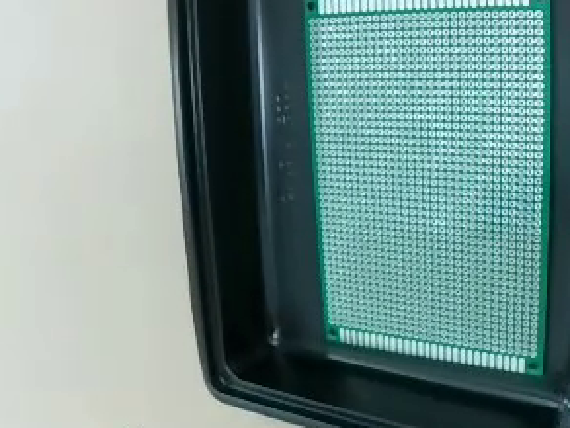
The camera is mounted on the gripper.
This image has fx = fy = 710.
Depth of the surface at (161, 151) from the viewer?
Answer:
Its depth is about 10.9 inches.
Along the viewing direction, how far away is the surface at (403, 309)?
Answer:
Somewhere near 9.1 inches.
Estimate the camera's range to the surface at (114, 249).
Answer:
The depth is 12.1 inches.
